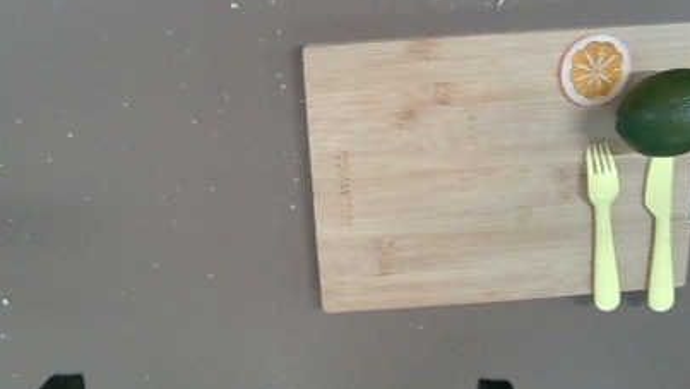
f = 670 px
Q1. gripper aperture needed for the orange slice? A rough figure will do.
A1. about 56 mm

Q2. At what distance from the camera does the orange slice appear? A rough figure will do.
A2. about 526 mm

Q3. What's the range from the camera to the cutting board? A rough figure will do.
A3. about 545 mm

